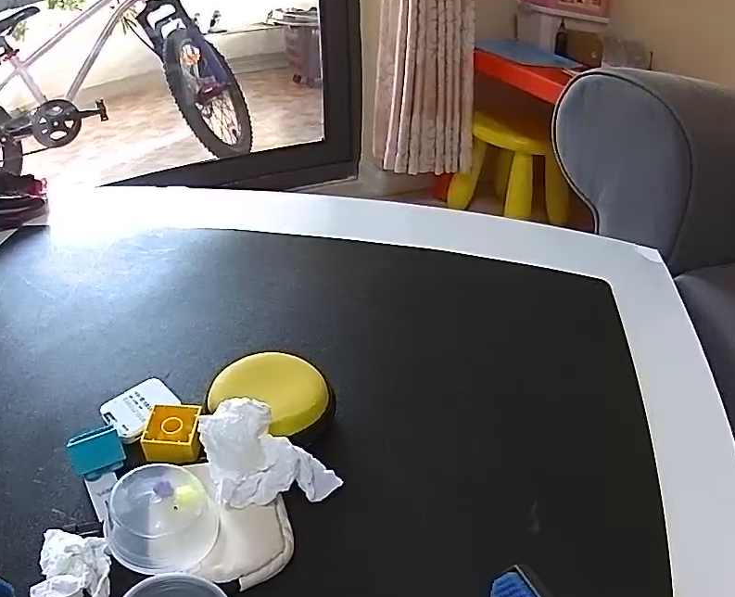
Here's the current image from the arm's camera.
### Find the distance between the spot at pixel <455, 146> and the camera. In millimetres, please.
1451 mm or so.

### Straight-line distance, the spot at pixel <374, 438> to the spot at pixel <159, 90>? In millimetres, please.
approx 1625 mm

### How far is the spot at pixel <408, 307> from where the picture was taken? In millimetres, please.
Around 460 mm.

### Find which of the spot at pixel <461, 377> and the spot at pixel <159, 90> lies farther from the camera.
That would be the spot at pixel <159, 90>.

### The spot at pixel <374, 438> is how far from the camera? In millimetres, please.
The camera is 344 mm from the spot at pixel <374, 438>.

